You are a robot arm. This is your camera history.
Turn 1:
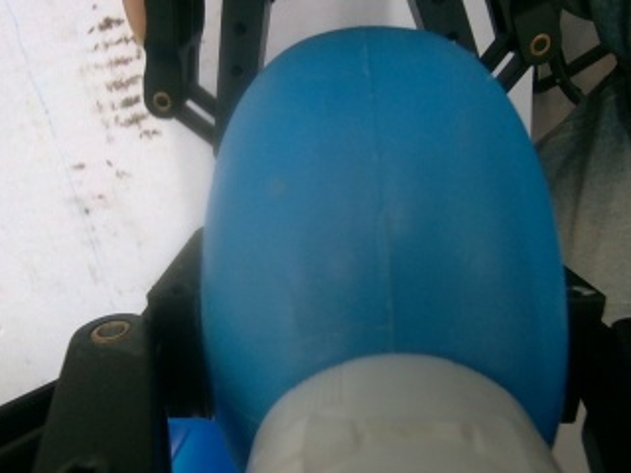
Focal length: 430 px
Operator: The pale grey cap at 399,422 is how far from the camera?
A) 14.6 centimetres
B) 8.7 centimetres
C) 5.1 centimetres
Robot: C
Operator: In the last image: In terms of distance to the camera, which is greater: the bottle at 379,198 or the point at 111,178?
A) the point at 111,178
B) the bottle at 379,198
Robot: A
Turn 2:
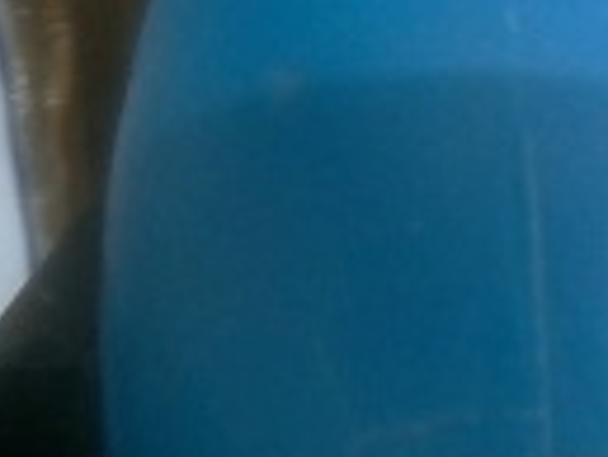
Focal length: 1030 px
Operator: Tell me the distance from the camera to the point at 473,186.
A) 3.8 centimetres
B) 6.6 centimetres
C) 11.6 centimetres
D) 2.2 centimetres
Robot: B
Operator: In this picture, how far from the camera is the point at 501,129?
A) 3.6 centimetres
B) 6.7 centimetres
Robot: B
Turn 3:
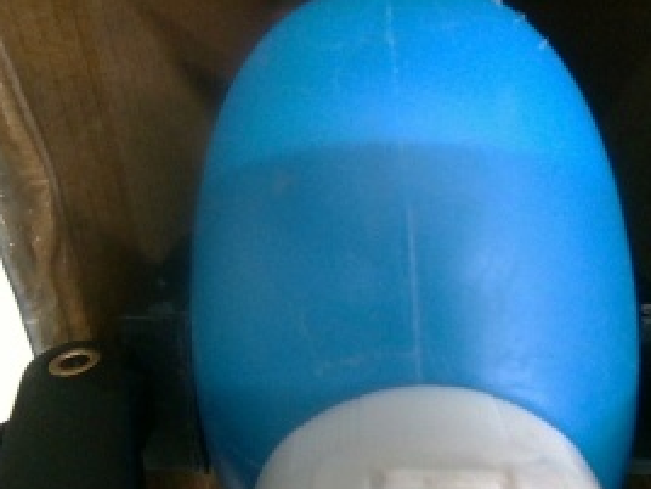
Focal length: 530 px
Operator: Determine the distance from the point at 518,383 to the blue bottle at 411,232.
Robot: 2.3 centimetres
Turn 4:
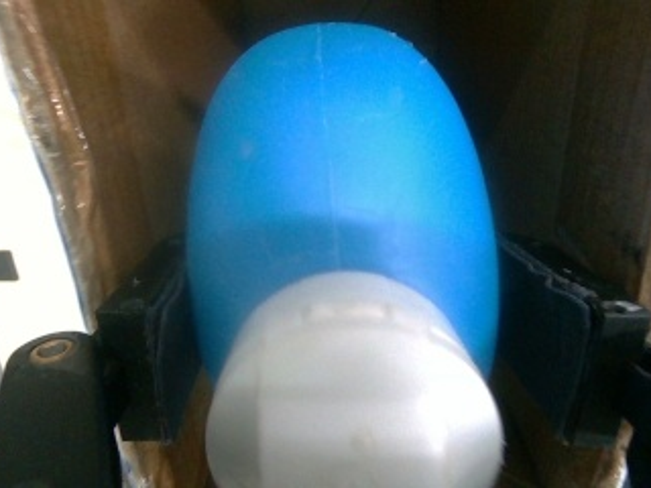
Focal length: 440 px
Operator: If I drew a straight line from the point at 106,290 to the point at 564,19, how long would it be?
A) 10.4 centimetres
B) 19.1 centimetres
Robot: A
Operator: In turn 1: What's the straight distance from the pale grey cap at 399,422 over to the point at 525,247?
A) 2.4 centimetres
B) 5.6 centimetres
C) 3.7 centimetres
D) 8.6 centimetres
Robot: C
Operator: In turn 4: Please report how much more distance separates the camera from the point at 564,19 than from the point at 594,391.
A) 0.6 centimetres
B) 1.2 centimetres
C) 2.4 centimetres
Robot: C
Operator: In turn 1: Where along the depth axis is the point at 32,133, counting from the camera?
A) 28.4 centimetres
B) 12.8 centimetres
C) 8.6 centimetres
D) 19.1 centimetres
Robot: A
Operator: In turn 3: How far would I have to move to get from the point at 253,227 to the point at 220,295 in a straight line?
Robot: 1.0 centimetres
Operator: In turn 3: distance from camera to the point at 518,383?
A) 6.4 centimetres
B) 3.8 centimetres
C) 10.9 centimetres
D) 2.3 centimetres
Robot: A
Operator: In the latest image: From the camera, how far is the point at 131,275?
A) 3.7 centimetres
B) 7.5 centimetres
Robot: B
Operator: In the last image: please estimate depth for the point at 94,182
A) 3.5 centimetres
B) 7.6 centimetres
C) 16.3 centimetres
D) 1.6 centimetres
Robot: B
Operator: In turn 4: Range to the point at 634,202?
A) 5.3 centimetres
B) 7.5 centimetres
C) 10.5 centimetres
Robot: B
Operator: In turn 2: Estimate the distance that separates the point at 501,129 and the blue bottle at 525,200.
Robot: 0.5 centimetres
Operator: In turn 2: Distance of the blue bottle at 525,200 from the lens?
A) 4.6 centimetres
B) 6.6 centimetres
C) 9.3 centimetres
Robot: B
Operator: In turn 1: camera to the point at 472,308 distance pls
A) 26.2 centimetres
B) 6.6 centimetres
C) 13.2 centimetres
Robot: B
